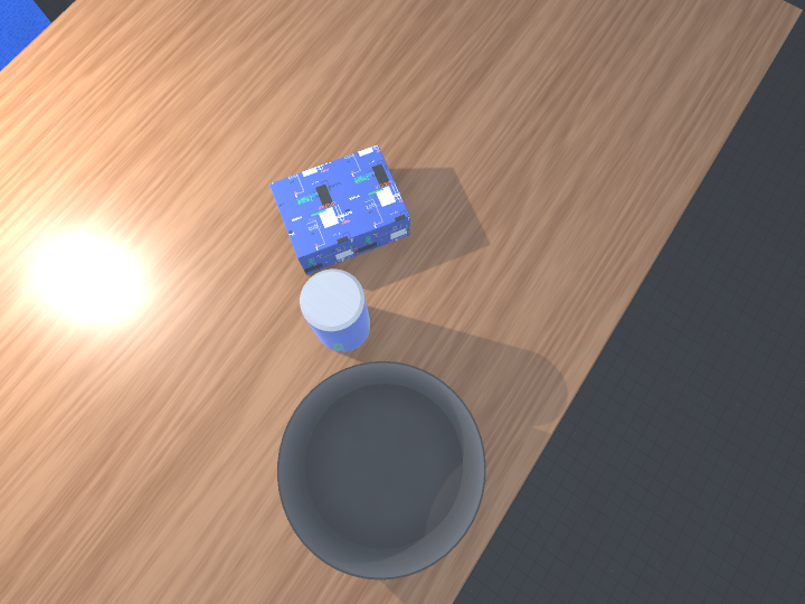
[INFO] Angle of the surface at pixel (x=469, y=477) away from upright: 9°
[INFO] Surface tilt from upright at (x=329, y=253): 1°
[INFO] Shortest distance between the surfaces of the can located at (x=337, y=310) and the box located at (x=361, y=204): 1.8 inches
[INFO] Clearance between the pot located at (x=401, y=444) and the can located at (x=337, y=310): 1.3 inches
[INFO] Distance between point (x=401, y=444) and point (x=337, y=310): 7.4 inches
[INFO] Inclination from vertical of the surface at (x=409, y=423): 90°
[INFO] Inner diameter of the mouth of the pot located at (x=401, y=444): 7.9 inches
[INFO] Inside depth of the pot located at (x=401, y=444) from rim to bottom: 3.6 inches
